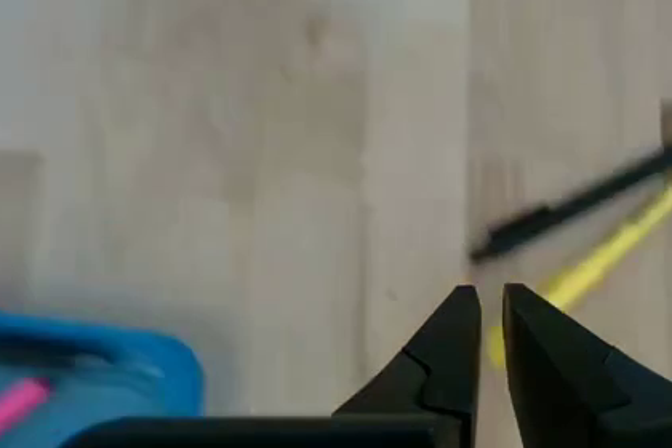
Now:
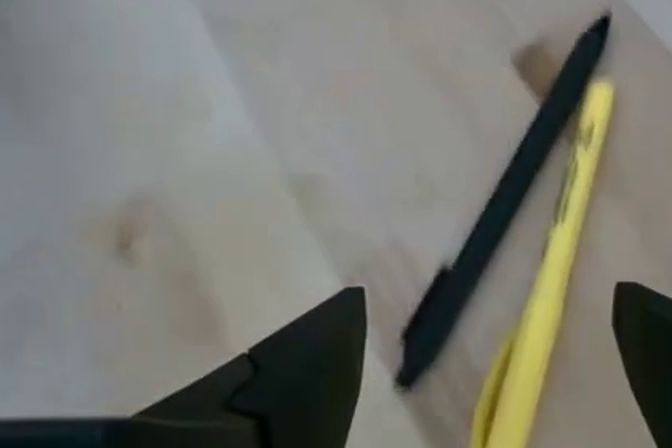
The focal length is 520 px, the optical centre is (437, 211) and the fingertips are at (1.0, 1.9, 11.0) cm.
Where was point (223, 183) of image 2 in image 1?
[418, 40]
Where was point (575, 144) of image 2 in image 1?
[669, 184]
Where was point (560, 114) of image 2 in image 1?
out of view
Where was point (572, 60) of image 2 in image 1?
out of view
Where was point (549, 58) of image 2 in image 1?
out of view
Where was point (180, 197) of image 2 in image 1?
[377, 27]
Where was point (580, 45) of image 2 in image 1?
out of view
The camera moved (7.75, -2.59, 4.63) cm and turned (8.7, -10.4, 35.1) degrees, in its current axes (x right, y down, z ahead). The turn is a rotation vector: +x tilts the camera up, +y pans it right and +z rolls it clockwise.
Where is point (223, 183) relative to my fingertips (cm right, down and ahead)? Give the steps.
Match in image 1: (418, 40)
Lens distortion: small
With the camera's turn undone = (418, 40) rotated by (-8.7, 10.4, -35.1) degrees = (438, 133)
Shift in x = 438 − 223 = 215 px
Pixels from centre = 438 − 437 = 1 px
Depth = (focal length × move right − pixels from centre × move ahead) ÷ shift = (520 × 7.75 − 1 × 4.63) ÷ 215 = (4030 − 4.63) ÷ 215 = 4025.37 ÷ 215 = 18.7 cm
Right of the camera = (x − centre x) × depth ÷ focal length = (223 − 437) × 18.7 ÷ 520 = -7.7 cm
Down from the camera = (y − centre y) × depth ÷ focal length = (183 − 211) × 18.7 ÷ 520 = -1.0 cm
From the fingertips = (right, down, depth) − fingertips = (-7.7, -1.0, 18.7) − (1.0, 1.9, 11.0) = (-8.7, -2.9, 7.7) cm
Would the fingertips close on that exact spot? no
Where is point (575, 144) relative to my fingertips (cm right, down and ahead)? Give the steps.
Match in image 1: (669, 184)
Lens distortion: small
With the camera's turn undone = (669, 184) rotated by (-8.7, 10.4, -35.1) degrees = (741, 91)
Shift in x = 741 − 575 = 166 px
Pixels from centre = 741 − 437 = 304 px
Depth = (focal length × move right − pixels from centre × move ahead) ÷ shift = (520 × 7.75 − 304 × 4.63) ÷ 166 = (4030 − 1407.52) ÷ 166 = 2622.48 ÷ 166 = 15.8 cm
Right of the camera = (x − centre x) × depth ÷ focal length = (575 − 437) × 15.8 ÷ 520 = 4.2 cm
Down from the camera = (y − centre y) × depth ÷ focal length = (144 − 211) × 15.8 ÷ 520 = -2.0 cm
From the fingertips = (right, down, depth) − fingertips = (4.2, -2.0, 15.8) − (1.0, 1.9, 11.0) = (3.2, -3.9, 4.8) cm
Would the fingertips close on that exact spot? no
